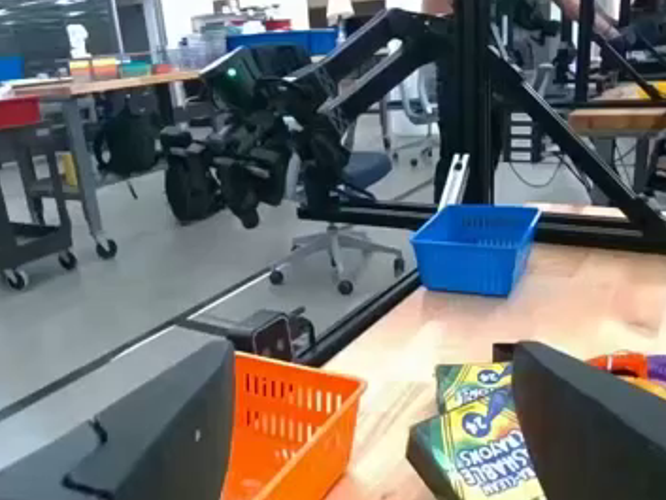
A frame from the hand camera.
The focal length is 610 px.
Input: Tell me if the orange slotted plastic basket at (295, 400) is further right than the fingers. Answer yes or no.
Output: No.
Input: side-to-side offset of the box at (466, 450) from fingertips
No need to be exact.
Output: I'd say 6 centimeters right.
Input: how far do I still have to push forward to be even with the box at (466, 450)
No need to be exact.
Output: 17 centimeters forward.
Input: how far do I still have to push forward to be even with the orange slotted plastic basket
No need to be exact.
Output: I'd say 24 centimeters.
Input: In the camera on the hand, the orange slotted plastic basket is how much up or down from the gripper center line? No need to be exact.
Output: Looks like 17 centimeters down.
